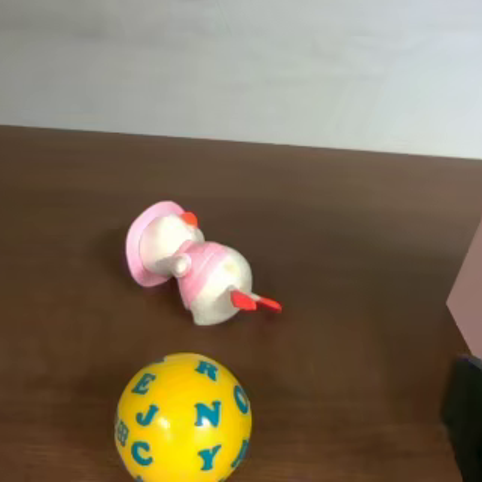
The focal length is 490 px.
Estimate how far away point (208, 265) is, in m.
0.331
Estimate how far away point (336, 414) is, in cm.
28.9
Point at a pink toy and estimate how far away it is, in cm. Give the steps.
Pixel: (170, 250)
Opposite edges: (135, 222), (237, 309)
Size in the image = sqrt((237 - 135)**2 + (309 - 222)**2) = 134 px
Physical size ~ 9.9 cm
Distance = focal length * physical size / size in the image = 490 * 9.9 / 134 = 36.2 cm
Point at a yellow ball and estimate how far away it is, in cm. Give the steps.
Pixel: (183, 416)
Opposite edges: (116, 417), (250, 417)
Size in the image = 250 - 116 = 134 px
Physical size ~ 6.5 cm
Distance = focal length * physical size / size in the image = 490 * 6.5 / 134 = 23.8 cm
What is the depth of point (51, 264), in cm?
38.9
